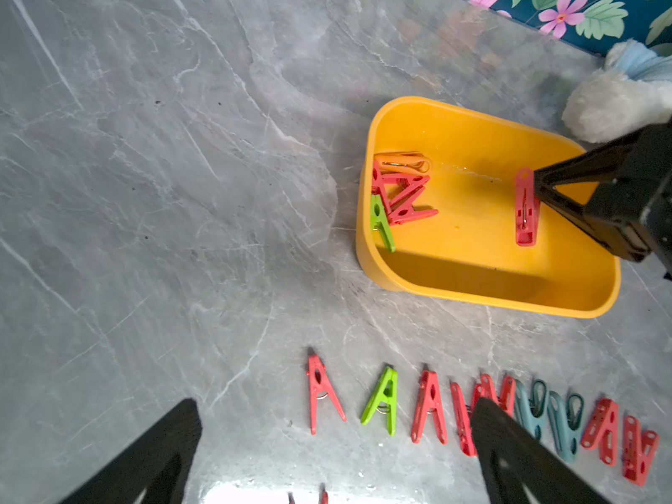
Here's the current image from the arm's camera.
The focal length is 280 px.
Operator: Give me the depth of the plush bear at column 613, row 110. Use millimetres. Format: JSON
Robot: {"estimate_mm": 307}
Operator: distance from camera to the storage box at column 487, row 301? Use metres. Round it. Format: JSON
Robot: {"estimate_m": 0.21}
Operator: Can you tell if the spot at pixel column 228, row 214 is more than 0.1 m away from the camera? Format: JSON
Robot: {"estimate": true}
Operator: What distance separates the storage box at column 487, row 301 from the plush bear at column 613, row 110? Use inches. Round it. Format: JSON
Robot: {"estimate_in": 11}
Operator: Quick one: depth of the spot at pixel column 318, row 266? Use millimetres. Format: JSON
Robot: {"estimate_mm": 264}
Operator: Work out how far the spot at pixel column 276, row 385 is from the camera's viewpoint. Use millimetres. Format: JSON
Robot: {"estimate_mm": 234}
